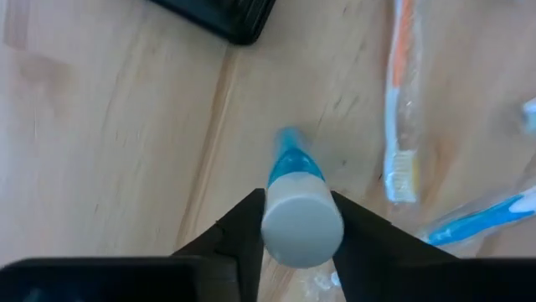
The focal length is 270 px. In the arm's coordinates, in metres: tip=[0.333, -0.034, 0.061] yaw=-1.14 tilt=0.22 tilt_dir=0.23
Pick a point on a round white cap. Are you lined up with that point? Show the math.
Round white cap: pixel (301, 226)
Where the gripper would land: (295, 201)
Error right in the picture ≈ -0.003 m
Error up in the picture ≈ 0.005 m (as if seen from straight overhead; perspective puts the point's pixel below the landing spot)
Picture right, in the arm's axes = (cos(yaw), sin(yaw)) = (cos(-1.14), sin(-1.14)) = (0.418, -0.909)
Picture up, in the arm's axes = (-sin(yaw), cos(yaw)) = (0.909, 0.418)
Move = error right × picture right + error up × picture up = -0.003 × (0.418, -0.909) + 0.005 × (0.909, 0.418) = (0.003, 0.005) m
Target = tip + move = (0.333, -0.034) + (0.003, 0.005) = (0.336, -0.029) m
Distance to move = √(0.003² + 0.005²) = 0.006 m
Lined up (within 0.02 m)? 0.006 < 0.02, so yes
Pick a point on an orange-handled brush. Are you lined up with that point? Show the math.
Orange-handled brush: pixel (392, 111)
Where the gripper would land: (295, 201)
Error right in the picture ≈ 0.058 m
Error up in the picture ≈ 0.036 m
Picture right, in the arm's axes = (cos(yaw), sin(yaw)) = (cos(-1.14), sin(-1.14)) = (0.418, -0.909)
Picture up, in the arm's axes = (-sin(yaw), cos(yaw)) = (0.909, 0.418)
Move = error right × picture right + error up × picture up = 0.058 × (0.418, -0.909) + 0.036 × (0.909, 0.418) = (0.057, -0.038) m
Target = tip + move = (0.333, -0.034) + (0.057, -0.038) = (0.390, -0.072) m
Distance to move = √(0.057² + (-0.038)²) = 0.069 m
Lined up (within 0.02 m)? 0.069 ≥ 0.02, so no
